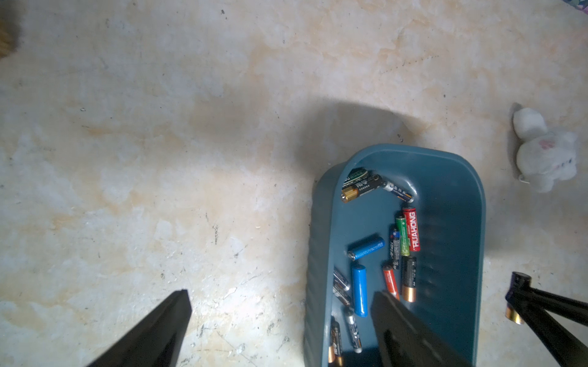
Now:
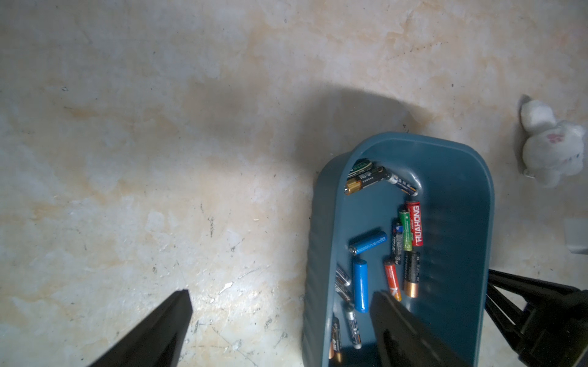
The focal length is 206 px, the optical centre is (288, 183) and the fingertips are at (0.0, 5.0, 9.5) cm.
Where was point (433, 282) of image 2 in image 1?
[431, 286]
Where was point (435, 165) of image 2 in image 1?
[429, 173]
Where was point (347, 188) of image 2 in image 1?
[344, 196]
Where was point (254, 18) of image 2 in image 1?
[255, 40]
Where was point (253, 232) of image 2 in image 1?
[255, 239]
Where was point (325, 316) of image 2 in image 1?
[323, 318]
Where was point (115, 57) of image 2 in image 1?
[128, 80]
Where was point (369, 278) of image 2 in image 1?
[368, 283]
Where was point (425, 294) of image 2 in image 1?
[424, 298]
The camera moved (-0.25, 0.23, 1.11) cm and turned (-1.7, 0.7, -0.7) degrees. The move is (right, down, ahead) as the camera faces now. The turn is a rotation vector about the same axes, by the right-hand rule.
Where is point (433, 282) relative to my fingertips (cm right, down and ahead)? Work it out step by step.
Match in image 1: (431, 286)
Lens distortion: small
Without the rotation = (431, 286) rotated by (1.7, -0.7, 0.7) degrees = (424, 279)
Parallax in x = 424 - 433 = -9 px, too small to triangulate
Depth ≈ 22.9 cm
Right of the camera ≈ 16.3 cm
Down from the camera ≈ 10.4 cm
Offset = (right, down, depth) - fingertips = (16.3, 10.4, 22.9) - (0.0, 5.0, 9.5) = (16.3, 5.4, 13.4) cm
Would closing now pinch that exact spot? no
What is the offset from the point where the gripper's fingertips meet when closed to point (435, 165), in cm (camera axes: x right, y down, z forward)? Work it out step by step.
Match in image 1: (429, 173)
Lens distortion: small
Without the rotation = (429, 173) rotated by (1.7, -0.7, 0.7) degrees = (426, 169)
Parallax in x = 426 - 435 = -9 px, too small to triangulate
Depth ≈ 21.1 cm
Right of the camera ≈ 15.2 cm
Down from the camera ≈ -1.7 cm
Offset = (right, down, depth) - fingertips = (15.2, -1.7, 21.1) - (0.0, 5.0, 9.5) = (15.2, -6.7, 11.6) cm
Would closing now pinch that exact spot? no
